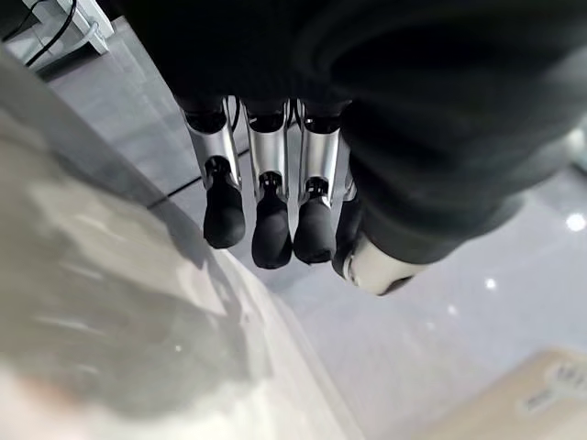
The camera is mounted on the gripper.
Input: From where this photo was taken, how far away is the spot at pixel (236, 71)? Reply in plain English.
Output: Depth: 6.2 centimetres.
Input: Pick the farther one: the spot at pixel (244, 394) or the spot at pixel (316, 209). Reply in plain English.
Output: The spot at pixel (316, 209), it's more distant.
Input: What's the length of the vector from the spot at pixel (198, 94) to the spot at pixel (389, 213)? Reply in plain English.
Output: 5.6 centimetres or so.
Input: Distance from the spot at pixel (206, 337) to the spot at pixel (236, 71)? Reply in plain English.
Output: approx 7.8 centimetres
